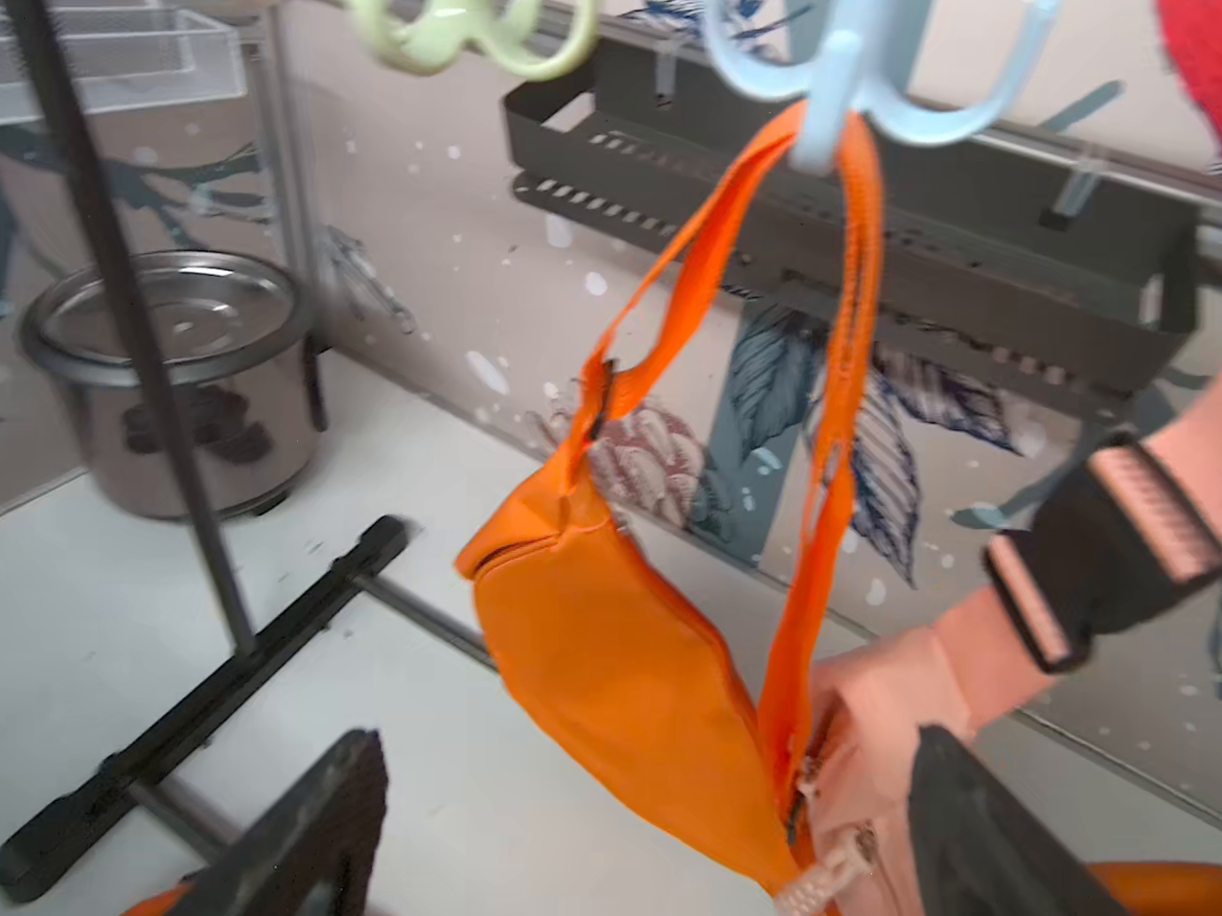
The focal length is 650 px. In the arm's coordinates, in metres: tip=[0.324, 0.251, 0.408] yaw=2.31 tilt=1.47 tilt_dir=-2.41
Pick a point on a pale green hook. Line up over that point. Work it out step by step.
Pale green hook: at (423, 45)
Where the gripper would land: below the picture
Offset right in the picture ≈ -0.072 m
Offset up in the picture ≈ 0.138 m
Picture right, in the arm's axes = (cos(yaw), sin(yaw)) = (cos(2.31), sin(2.31)) = (-0.674, 0.739)
Picture up, in the arm's axes = (-sin(yaw), cos(yaw)) = (-0.739, -0.674)
Move = offset right * picture right + offset up * picture up = -0.072 * (-0.674, 0.739) + 0.138 * (-0.739, -0.674) = (-0.053, -0.146) m
New position = tip + move = (0.324, 0.251) + (-0.053, -0.146) = (0.271, 0.105) m
Length of the move = sqrt((-0.053)^2 + (-0.146)^2) = 0.155 m
Already lined up (within 0.02 m)? 0.155 >= 0.02, so no
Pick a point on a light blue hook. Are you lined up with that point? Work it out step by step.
Light blue hook: at (857, 73)
Where the gripper would land: below the picture
Offset right in the picture ≈ 0.036 m
Offset up in the picture ≈ 0.109 m
Picture right, in the arm's axes = (cos(yaw), sin(yaw)) = (cos(2.31), sin(2.31)) = (-0.674, 0.739)
Picture up, in the arm's axes = (-sin(yaw), cos(yaw)) = (-0.739, -0.674)
Move = offset right * picture right + offset up * picture up = 0.036 * (-0.674, 0.739) + 0.109 * (-0.739, -0.674) = (-0.105, -0.047) m
New position = tip + move = (0.324, 0.251) + (-0.105, -0.047) = (0.219, 0.204) m
Length of the move = sqrt((-0.105)^2 + (-0.047)^2) = 0.115 m
Lined up (within 0.02 m)? 0.115 >= 0.02, so no
